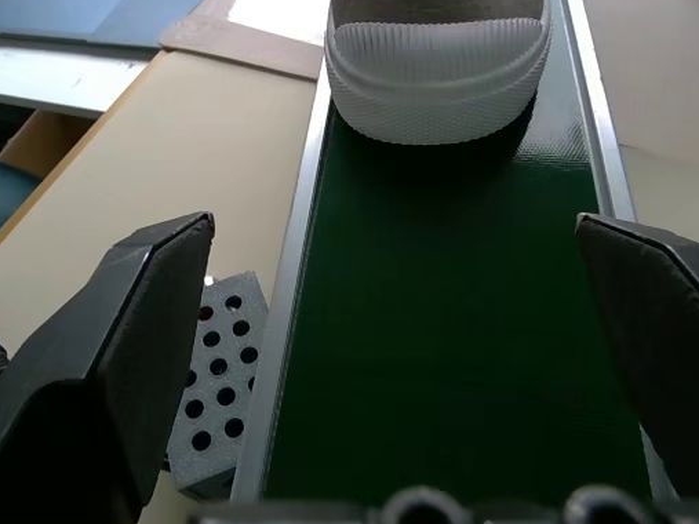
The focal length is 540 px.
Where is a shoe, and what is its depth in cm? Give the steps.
Pixel: (439, 37)
Opposite edges: (331, 8), (548, 8)
Apparent size = 548 - 331 = 217 px
True size ≈ 6.5 cm
Distance from the camera = focal length · true size / apparent size = 540 · 6.5 / 217 = 16.2 cm
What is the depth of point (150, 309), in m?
0.072
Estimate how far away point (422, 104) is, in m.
0.157
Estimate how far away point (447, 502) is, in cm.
5.1
